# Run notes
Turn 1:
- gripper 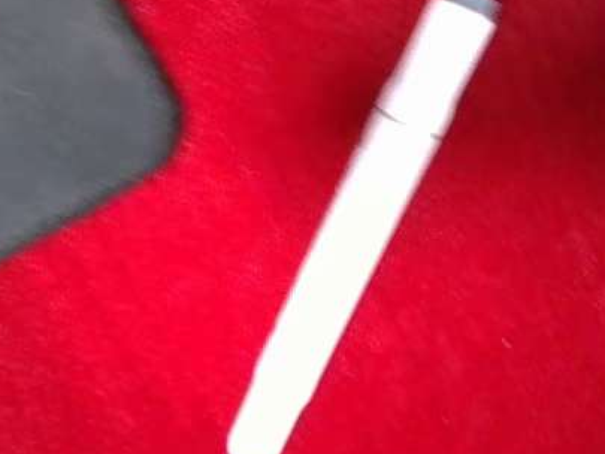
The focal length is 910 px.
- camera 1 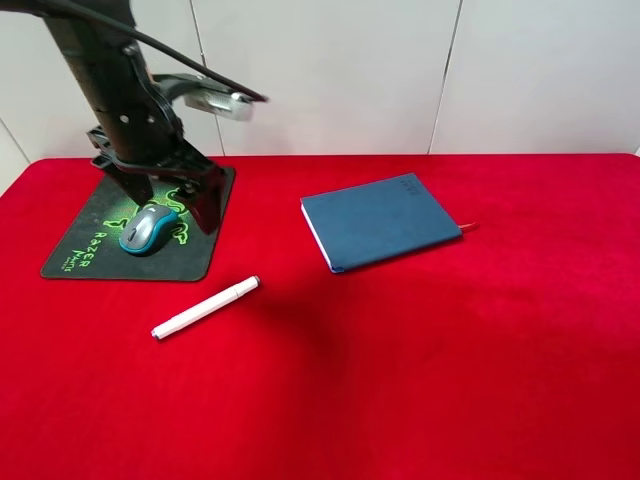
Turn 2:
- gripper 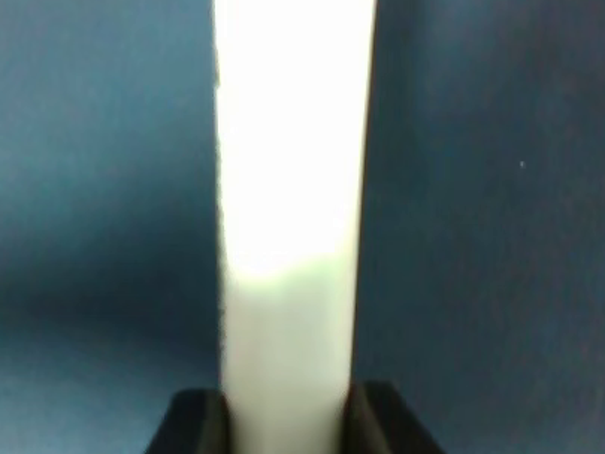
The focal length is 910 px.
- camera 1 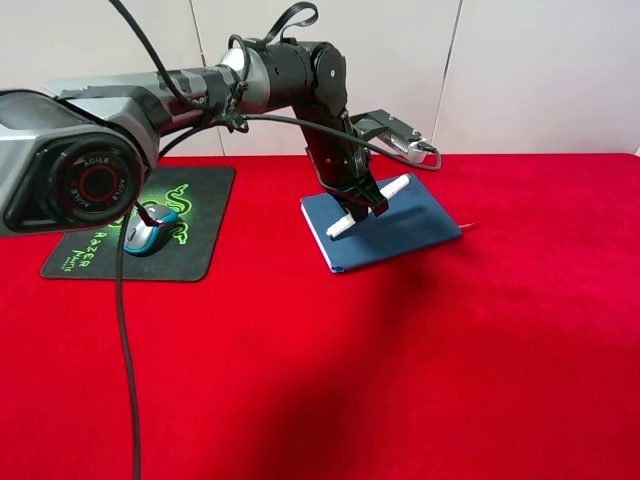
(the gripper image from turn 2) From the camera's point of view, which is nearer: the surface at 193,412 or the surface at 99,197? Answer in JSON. {"result": "surface at 193,412"}
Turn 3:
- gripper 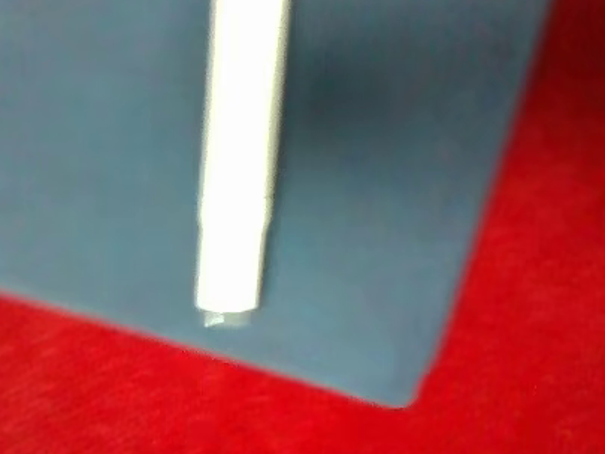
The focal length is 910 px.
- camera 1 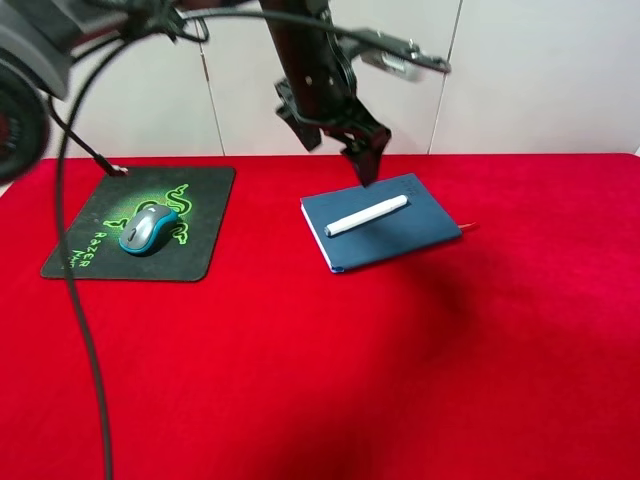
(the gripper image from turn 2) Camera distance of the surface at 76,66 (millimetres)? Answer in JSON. {"result_mm": 142}
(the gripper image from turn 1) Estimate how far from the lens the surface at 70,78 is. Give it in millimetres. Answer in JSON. {"result_mm": 241}
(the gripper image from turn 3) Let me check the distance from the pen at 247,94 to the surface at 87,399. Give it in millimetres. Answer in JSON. {"result_mm": 109}
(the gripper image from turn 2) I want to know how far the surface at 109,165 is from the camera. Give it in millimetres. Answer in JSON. {"result_mm": 144}
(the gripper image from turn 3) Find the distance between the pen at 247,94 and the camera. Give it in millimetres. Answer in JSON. {"result_mm": 244}
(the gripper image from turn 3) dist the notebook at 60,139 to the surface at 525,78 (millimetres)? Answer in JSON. {"result_mm": 133}
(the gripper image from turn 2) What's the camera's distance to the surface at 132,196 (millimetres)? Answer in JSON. {"result_mm": 145}
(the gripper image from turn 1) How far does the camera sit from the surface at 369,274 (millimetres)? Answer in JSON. {"result_mm": 254}
